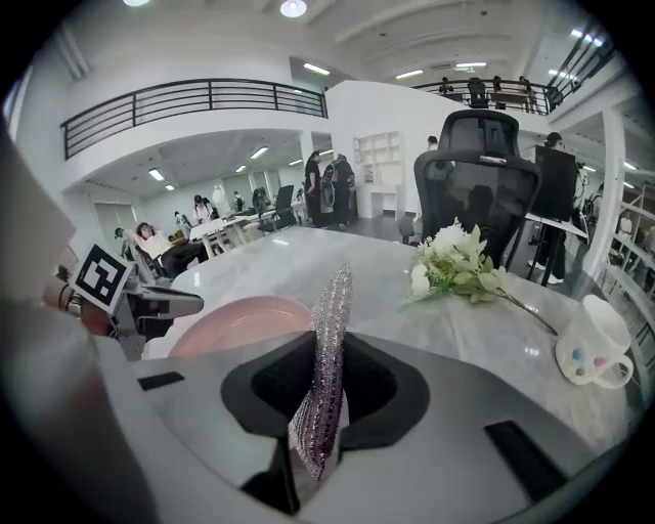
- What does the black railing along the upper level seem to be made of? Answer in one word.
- Metal
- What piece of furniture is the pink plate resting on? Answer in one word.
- Table
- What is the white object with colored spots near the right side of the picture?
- It is a white mug with a handle.
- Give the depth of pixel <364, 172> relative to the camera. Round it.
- Along the camera's viewing axis, pixel <364, 172> is 350 cm out.
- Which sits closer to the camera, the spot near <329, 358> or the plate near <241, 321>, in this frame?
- Of the spot near <329, 358> and the plate near <241, 321>, the camera is closer to the spot near <329, 358>.
